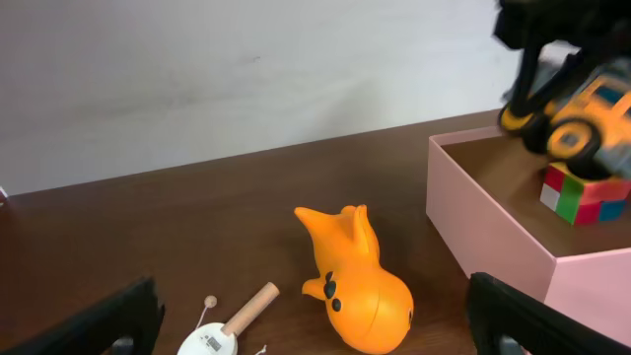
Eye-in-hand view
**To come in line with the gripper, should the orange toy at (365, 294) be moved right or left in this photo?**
Left.

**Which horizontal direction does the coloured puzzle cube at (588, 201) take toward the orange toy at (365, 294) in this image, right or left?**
Left.

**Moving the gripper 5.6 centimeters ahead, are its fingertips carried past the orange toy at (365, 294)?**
No.

